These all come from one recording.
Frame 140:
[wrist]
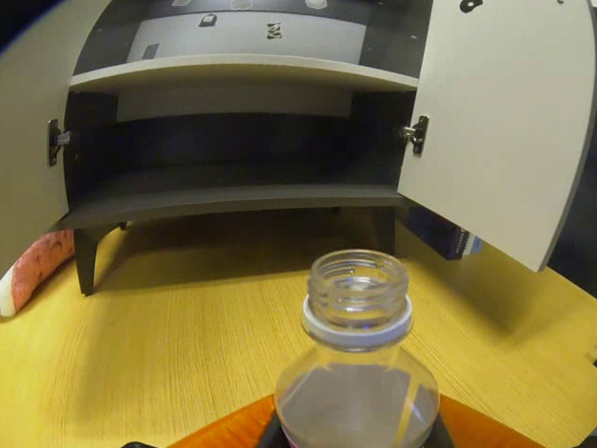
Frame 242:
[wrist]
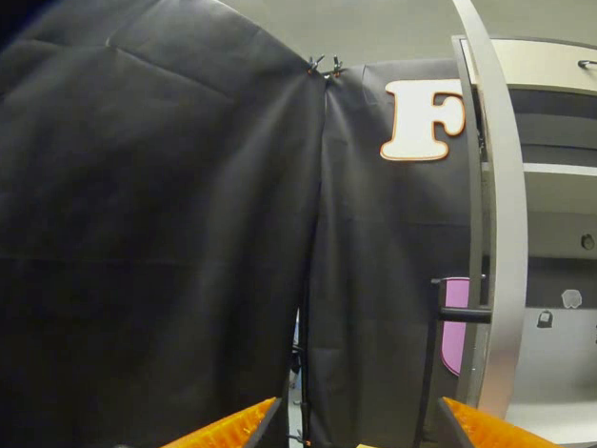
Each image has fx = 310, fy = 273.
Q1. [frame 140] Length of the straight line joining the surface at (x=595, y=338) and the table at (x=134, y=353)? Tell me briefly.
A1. 63.5 centimeters or so.

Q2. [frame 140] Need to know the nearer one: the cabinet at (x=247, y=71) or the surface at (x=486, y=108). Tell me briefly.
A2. The closer one is the surface at (x=486, y=108).

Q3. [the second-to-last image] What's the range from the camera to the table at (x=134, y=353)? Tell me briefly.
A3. Looks like 27.6 centimeters.

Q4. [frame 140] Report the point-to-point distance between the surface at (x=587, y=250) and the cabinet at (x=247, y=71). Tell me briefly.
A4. Close to 104.6 centimeters.

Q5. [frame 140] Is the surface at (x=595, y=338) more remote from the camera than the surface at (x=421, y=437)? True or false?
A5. True

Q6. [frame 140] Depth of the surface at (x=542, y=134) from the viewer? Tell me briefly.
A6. Somewhere near 19.4 centimeters.

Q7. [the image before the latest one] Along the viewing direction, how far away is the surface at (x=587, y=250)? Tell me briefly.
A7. About 63.1 centimeters from the camera.

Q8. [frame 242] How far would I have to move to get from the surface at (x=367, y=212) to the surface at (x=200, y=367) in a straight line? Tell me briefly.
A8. About 52.2 centimeters, straight-line.

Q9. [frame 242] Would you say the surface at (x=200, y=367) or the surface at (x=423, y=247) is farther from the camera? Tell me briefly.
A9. My answer is the surface at (x=423, y=247).

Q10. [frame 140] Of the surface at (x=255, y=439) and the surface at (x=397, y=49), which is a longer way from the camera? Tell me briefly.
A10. My answer is the surface at (x=397, y=49).

